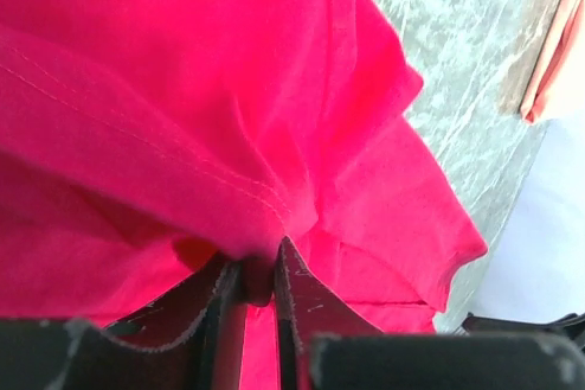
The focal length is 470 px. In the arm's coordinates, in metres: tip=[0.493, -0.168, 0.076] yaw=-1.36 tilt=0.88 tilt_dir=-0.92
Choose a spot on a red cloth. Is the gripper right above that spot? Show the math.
Red cloth: at (153, 84)
Where the gripper would land: (260, 243)
Error right in the picture: about 0.001 m
Error up in the picture: about 0.041 m
Picture right, in the arm's axes = (cos(yaw), sin(yaw)) = (cos(-1.36), sin(-1.36)) = (0.209, -0.978)
Picture up, in the arm's axes = (-sin(yaw), cos(yaw)) = (0.978, 0.209)
Move = error right * picture right + error up * picture up = 0.001 * (0.209, -0.978) + 0.041 * (0.978, 0.209) = (0.040, 0.008) m
New position = tip + move = (0.493, -0.168) + (0.040, 0.008) = (0.533, -0.160) m
Length of the move = sqrt(0.040^2 + 0.008^2) = 0.041 m
Lined up (within 0.02 m)? 0.041 >= 0.02, so no
